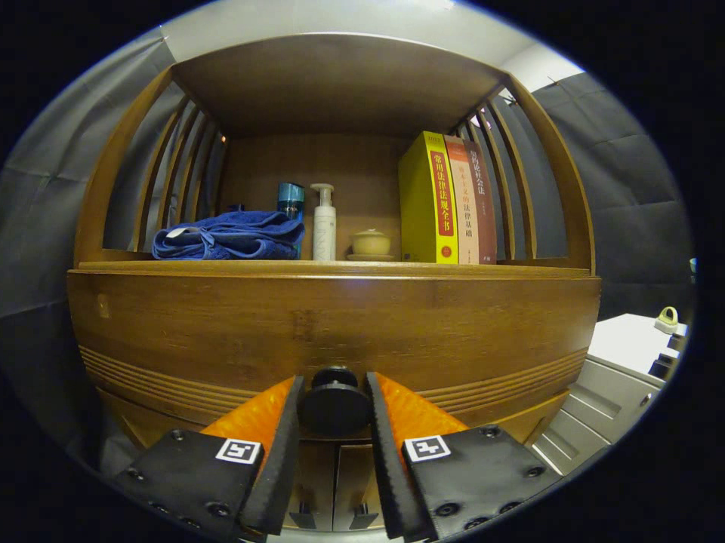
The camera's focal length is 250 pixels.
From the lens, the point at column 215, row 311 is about one hundred twenty-two millimetres away.
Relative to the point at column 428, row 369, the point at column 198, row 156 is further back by two hundred eleven millimetres.
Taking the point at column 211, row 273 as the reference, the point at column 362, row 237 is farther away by three hundred millimetres.
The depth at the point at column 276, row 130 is four hundred seventy-three millimetres.
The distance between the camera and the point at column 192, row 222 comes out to three hundred sixty-nine millimetres.
